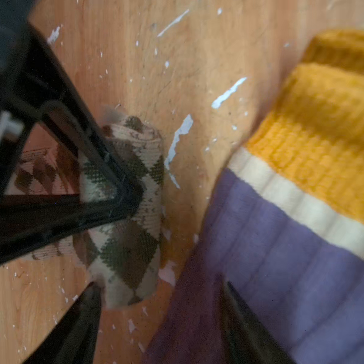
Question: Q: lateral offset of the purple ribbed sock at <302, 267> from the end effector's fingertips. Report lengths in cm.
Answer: 6.0 cm to the right.

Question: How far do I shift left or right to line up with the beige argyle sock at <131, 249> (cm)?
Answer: 1.2 cm to the left.

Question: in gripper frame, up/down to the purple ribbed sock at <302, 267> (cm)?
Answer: 1.9 cm up.

